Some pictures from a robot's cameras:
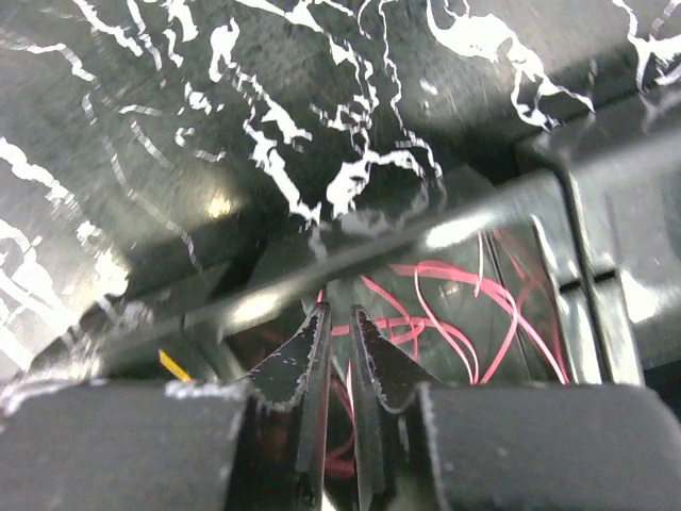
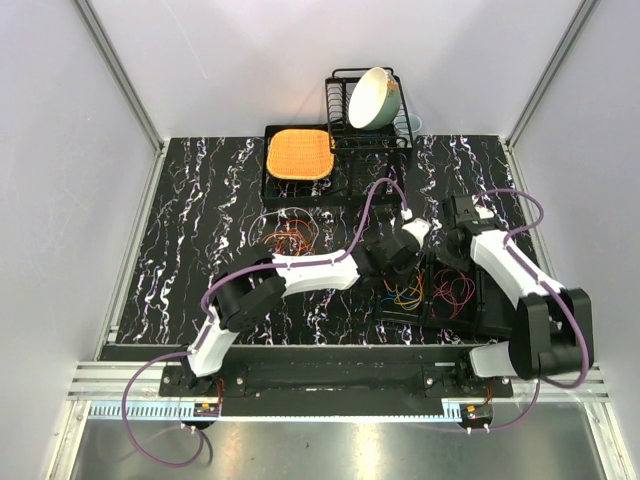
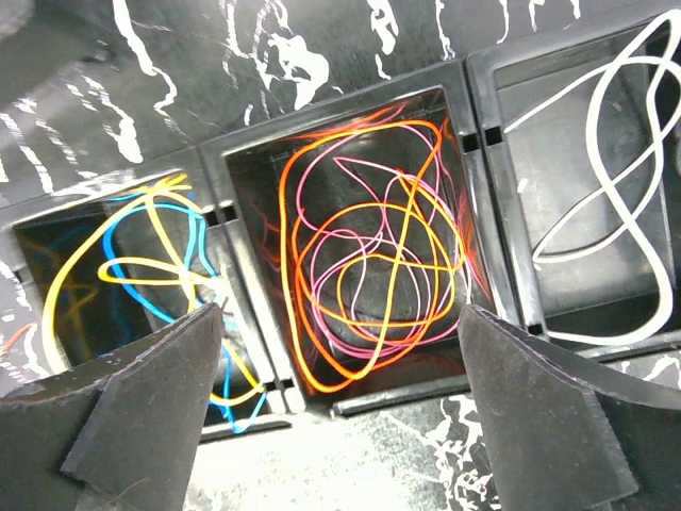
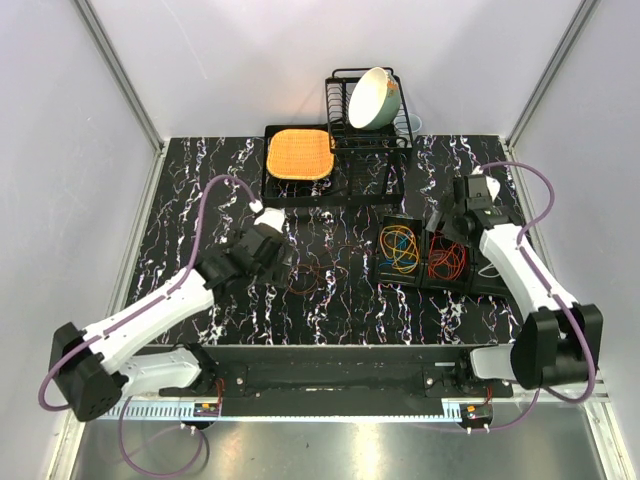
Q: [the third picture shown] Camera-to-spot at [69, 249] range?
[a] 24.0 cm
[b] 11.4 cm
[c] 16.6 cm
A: a
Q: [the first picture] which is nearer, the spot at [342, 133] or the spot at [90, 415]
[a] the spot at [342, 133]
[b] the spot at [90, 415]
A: b
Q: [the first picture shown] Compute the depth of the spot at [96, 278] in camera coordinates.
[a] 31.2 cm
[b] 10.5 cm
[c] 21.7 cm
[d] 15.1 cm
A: c
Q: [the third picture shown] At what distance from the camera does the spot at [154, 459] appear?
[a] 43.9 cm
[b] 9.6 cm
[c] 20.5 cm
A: b
